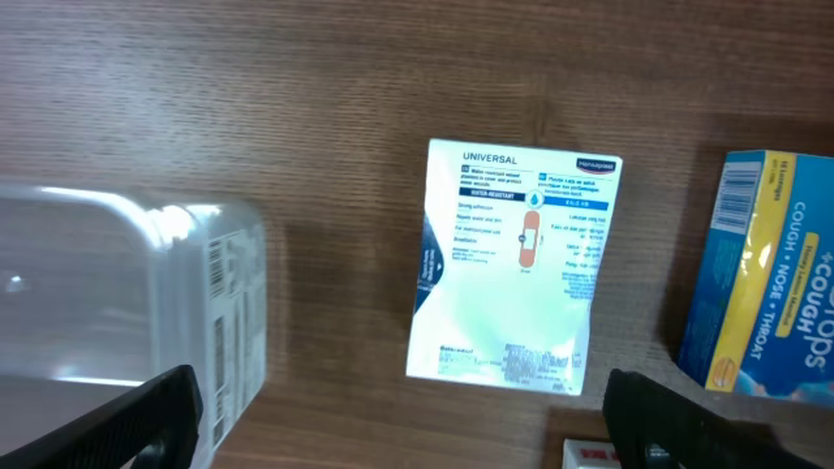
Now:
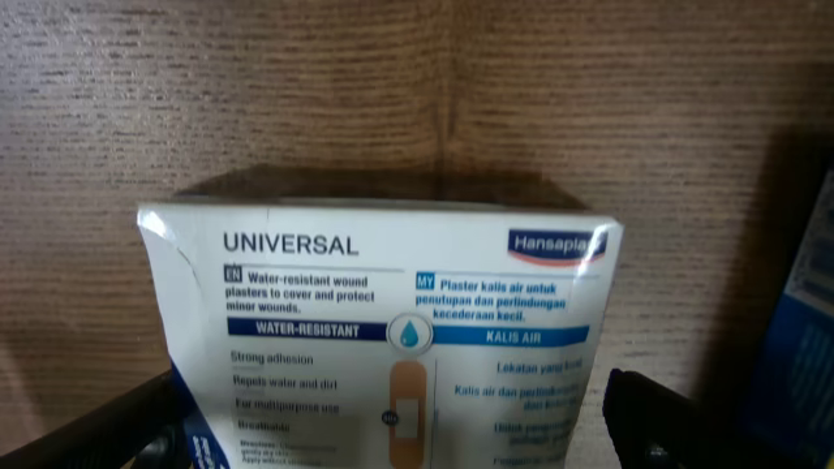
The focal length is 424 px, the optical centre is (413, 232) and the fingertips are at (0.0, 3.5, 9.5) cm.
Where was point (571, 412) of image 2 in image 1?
[600, 243]
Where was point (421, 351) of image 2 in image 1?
[538, 207]
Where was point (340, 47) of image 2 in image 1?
[493, 91]
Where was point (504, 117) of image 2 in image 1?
[568, 128]
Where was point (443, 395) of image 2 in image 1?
[546, 228]
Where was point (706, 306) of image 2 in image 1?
[670, 235]
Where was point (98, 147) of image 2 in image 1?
[367, 129]
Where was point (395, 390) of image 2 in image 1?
[525, 224]
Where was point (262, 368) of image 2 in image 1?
[470, 211]
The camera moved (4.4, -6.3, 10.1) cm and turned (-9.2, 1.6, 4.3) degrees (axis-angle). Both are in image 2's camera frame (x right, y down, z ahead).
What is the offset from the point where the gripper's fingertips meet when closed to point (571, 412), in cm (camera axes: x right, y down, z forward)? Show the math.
In image 1: (600, 243)
Lens distortion: small
With the camera's turn undone = (600, 243) rotated by (9.2, -1.6, -4.3) degrees = (586, 161)
Shift in y = 161 - 412 = -251 px
Pixels from centre = 161 - 232 = -71 px
Depth = (focal length * move down - pixels from centre * move ahead) / shift = (424 * (-6.3) - (-71) * 10.1) / (-251) = (-2671.2 - (-717.1)) / (-251) = -1954.1 / (-251) = 7.8 cm
Right of the camera = (x - centre x) * depth / focal length = (571 - 413) * 7.8 / 424 = 2.9 cm
Down from the camera = (y - centre y) * depth / focal length = (412 - 232) * 7.8 / 424 = 3.3 cm
From the fingertips = (right, down, depth) - fingertips = (2.9, 3.3, 7.8) - (0.0, 3.5, 9.5) = (2.9, -0.2, -1.7) cm
Between the fingers? maybe
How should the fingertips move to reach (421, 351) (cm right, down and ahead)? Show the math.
In image 1: (538, 207)
Lens distortion: small
With the camera's turn undone = (538, 207) rotated by (9.2, -1.6, -4.3) degrees = (523, 129)
Shift in y = 129 - 351 = -222 px
Pixels from centre = 129 - 232 = -103 px
Depth = (focal length * move down - pixels from centre * move ahead) / shift = (424 * (-6.3) - (-103) * 10.1) / (-222) = (-2671.2 - (-1040.3)) / (-222) = -1630.9 / (-222) = 7.3 cm
Right of the camera = (x - centre x) * depth / focal length = (421 - 413) * 7.3 / 424 = 0.1 cm
Down from the camera = (y - centre y) * depth / focal length = (351 - 232) * 7.3 / 424 = 2.0 cm
From the fingertips = (right, down, depth) - fingertips = (0.1, 2.0, 7.3) - (0.0, 3.5, 9.5) = (0.1, -1.5, -2.2) cm
Between the fingers? no
